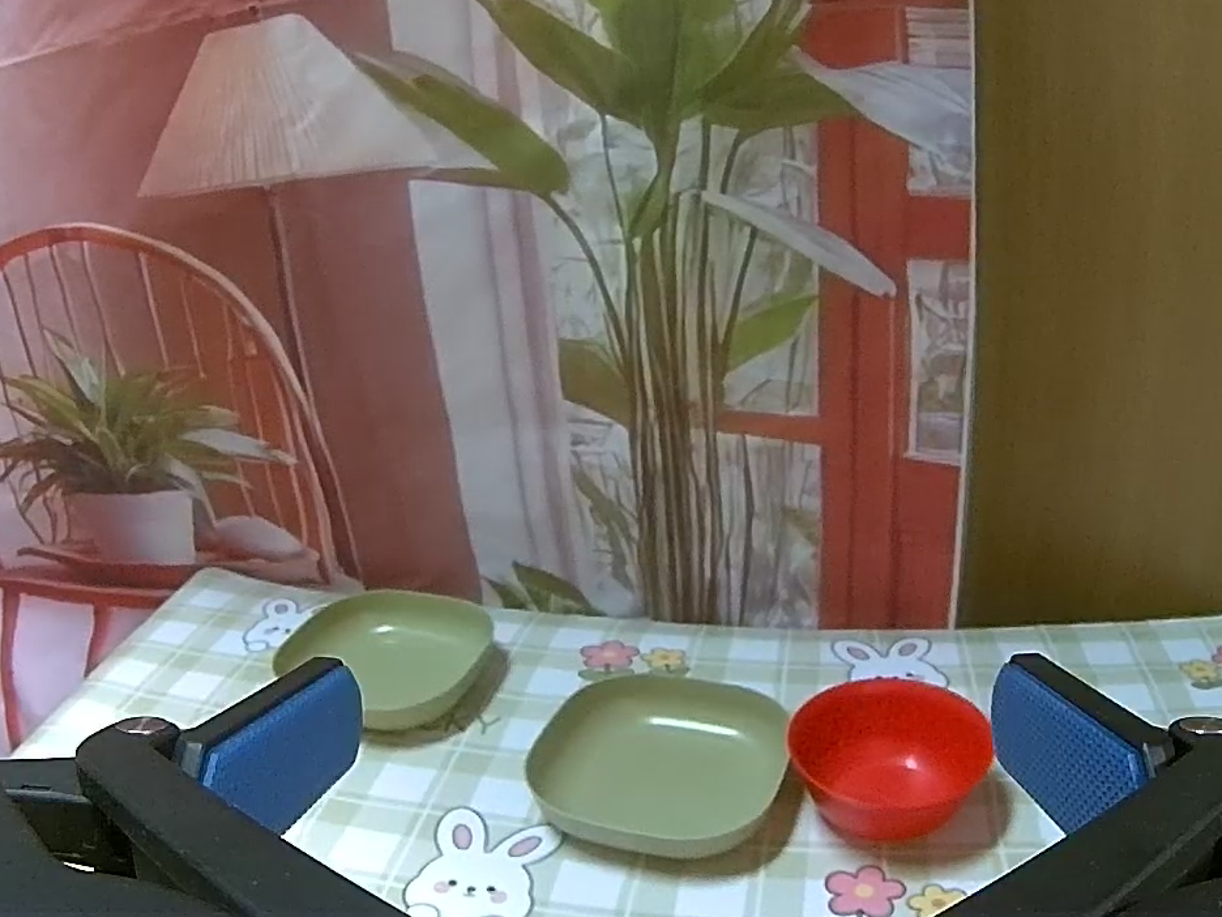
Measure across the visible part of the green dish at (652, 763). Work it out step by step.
Actual size ≈ 14.8 cm
Opposite edges: (534, 743), (782, 784)
Apparent size = √((782 − 534)² + (784 − 743)²) = 251 px
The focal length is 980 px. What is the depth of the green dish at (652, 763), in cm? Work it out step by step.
Distance = focal length × actual size ÷ apparent size = 980 × 14.8 ÷ 251 = 57.8 cm
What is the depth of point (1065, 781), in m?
0.104
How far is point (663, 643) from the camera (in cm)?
71.2
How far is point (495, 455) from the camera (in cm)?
74.7
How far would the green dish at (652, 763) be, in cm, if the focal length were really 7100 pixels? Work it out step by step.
Distance = focal length × actual size ÷ apparent size = 7100 × 14.8 ÷ 251 = 418.6 cm
